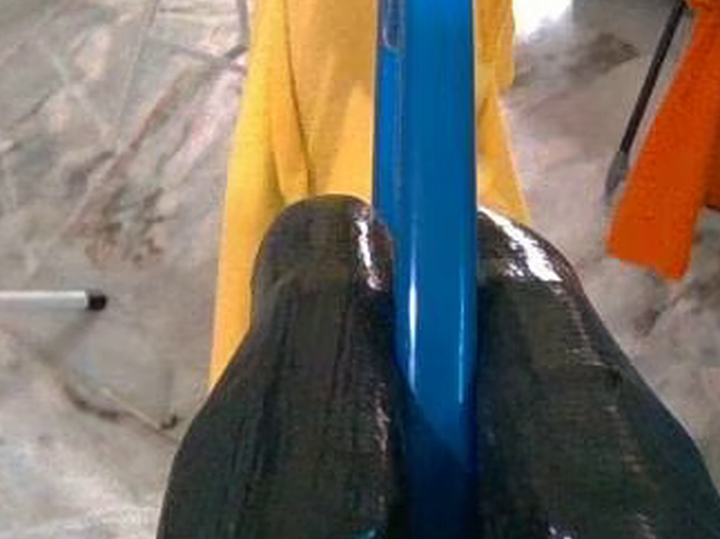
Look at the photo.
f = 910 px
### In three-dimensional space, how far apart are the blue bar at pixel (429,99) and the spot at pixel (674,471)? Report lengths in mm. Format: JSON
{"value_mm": 35}

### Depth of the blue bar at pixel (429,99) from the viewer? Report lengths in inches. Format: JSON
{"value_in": 3.0}

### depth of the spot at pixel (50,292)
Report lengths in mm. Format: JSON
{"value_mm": 1053}

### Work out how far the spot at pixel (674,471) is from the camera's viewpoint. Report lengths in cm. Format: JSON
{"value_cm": 6.2}

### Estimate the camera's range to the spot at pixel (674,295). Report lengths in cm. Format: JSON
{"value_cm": 130.2}

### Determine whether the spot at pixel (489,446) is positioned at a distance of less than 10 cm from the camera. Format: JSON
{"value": true}

